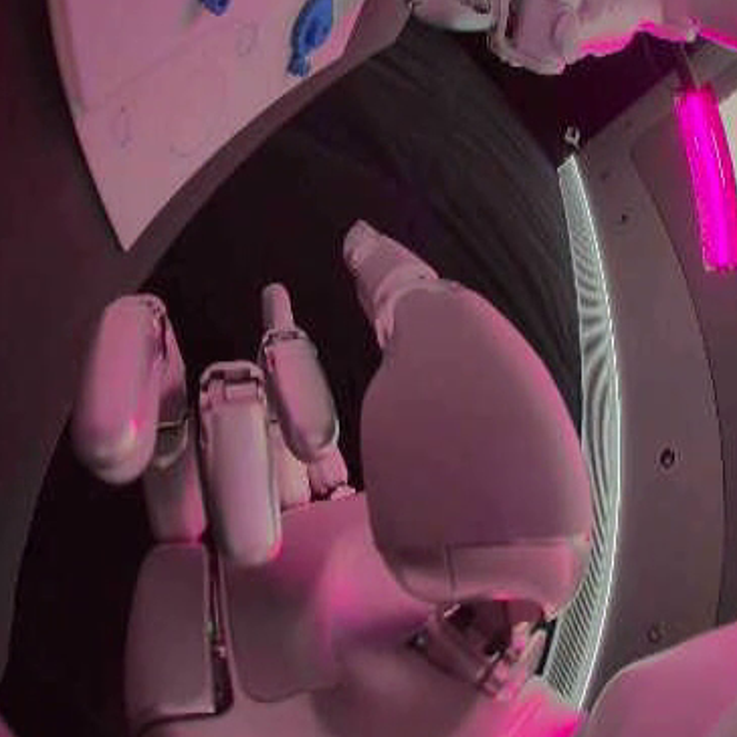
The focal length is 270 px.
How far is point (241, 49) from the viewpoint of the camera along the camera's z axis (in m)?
0.138

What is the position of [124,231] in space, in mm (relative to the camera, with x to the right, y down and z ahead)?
(-180, -77, 139)

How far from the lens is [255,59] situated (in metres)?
0.162

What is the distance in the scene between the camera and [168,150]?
139 millimetres

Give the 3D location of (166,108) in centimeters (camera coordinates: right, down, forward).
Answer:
(-13.2, -13.4, 11.3)

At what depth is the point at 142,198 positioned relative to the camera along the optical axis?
142 mm

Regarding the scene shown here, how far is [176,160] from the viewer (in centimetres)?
15.5

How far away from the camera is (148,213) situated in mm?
157

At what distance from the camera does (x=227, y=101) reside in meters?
0.168

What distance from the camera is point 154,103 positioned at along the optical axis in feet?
0.332

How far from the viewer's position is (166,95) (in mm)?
106
